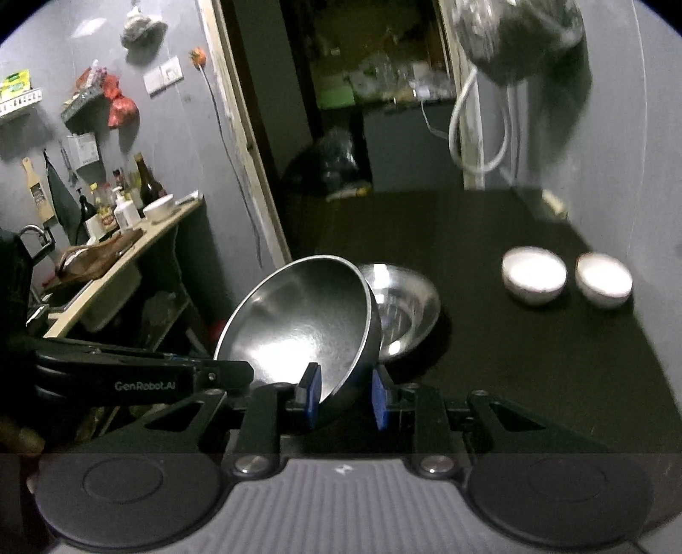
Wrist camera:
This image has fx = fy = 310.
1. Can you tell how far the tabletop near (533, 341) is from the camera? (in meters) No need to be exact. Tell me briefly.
The estimated depth of the tabletop near (533, 341) from the camera is 0.30 m.
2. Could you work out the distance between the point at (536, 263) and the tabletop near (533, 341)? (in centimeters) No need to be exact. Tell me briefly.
The real-world distance between the point at (536, 263) and the tabletop near (533, 341) is approximately 12 cm.
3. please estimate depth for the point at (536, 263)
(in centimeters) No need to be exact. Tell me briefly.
The distance between the lens and the point at (536, 263) is 35 cm.
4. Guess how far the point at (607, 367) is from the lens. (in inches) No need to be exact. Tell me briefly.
From the viewpoint of this photo, the point at (607, 367) is 9 in away.
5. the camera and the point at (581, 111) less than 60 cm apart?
Yes
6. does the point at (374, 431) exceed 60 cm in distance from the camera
No
